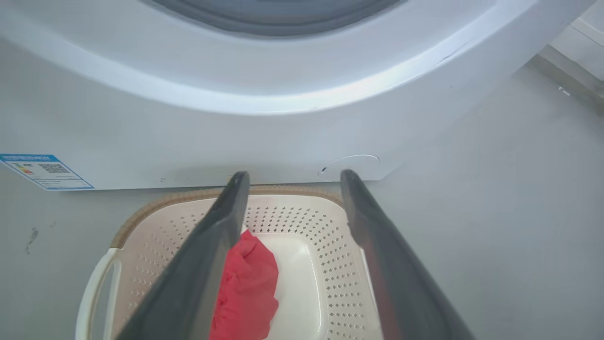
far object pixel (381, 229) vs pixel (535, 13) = pixel (535, 13)
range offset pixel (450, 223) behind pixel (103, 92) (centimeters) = 32.3
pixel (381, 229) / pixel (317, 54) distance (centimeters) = 20.4
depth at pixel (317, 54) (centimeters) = 23.2
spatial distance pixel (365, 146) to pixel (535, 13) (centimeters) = 22.8
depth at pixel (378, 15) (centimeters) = 20.4
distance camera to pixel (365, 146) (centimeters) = 36.3
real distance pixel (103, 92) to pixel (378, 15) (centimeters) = 26.0
